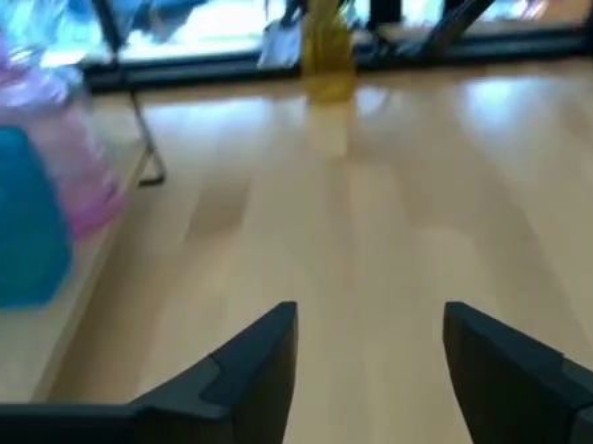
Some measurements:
left or right from the fingertips to the pink vase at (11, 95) - left
Vertical fingertip aim correction toward the pink vase (wrist cam) - up
the pink vase forward separation from fingertips along the tool axis - 16.4 centimetres
